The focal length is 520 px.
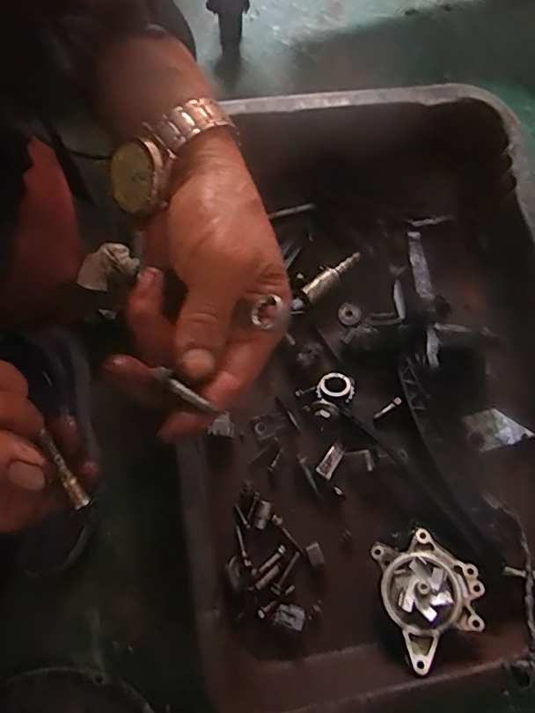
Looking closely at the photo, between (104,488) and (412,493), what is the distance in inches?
13.98

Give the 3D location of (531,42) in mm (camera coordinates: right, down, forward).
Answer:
(369, -440, 726)

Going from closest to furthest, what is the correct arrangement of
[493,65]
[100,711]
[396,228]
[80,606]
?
[100,711] < [80,606] < [396,228] < [493,65]

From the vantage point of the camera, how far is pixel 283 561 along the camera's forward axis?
57.1cm

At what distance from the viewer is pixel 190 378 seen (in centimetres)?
22.5

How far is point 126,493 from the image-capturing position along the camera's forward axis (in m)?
0.600

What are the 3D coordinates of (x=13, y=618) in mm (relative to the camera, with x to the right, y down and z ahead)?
(-295, 304, 602)

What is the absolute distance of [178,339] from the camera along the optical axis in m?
0.226

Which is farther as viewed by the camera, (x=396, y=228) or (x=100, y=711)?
(x=396, y=228)

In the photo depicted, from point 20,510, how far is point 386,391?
18.45 inches

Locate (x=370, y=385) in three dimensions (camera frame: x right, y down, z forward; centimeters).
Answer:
(12.3, 3.5, 62.1)

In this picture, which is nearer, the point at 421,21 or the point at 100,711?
the point at 100,711

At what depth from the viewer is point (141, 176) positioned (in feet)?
0.842

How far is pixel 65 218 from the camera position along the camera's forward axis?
0.591 m

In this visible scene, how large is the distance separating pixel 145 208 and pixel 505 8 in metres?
0.738

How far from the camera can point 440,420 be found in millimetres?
597

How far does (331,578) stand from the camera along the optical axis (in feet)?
1.896

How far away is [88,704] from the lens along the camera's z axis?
20.06 inches

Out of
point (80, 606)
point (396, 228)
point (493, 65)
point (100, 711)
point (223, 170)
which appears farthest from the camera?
point (493, 65)

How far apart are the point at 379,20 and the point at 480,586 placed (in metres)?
0.743

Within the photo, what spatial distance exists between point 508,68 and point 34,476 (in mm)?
810

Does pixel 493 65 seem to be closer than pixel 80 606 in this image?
No

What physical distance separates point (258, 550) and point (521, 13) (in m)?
0.797
